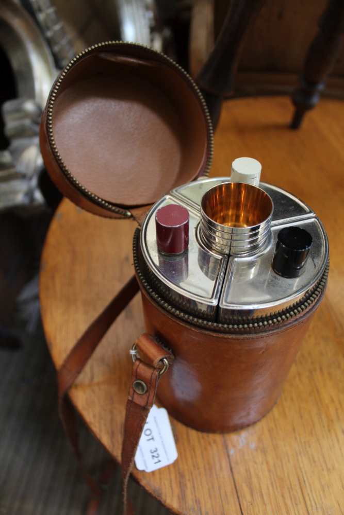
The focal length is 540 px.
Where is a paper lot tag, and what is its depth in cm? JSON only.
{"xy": [156, 442], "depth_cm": 35.5}
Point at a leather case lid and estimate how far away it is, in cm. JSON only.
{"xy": [124, 129], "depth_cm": 39.5}
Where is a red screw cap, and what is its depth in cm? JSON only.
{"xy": [172, 229], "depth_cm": 27.7}
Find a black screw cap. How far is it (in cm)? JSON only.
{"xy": [291, 251], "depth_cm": 26.7}
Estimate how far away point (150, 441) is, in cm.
35.5
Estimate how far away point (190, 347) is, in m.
0.288
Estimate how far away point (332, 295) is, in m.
0.430
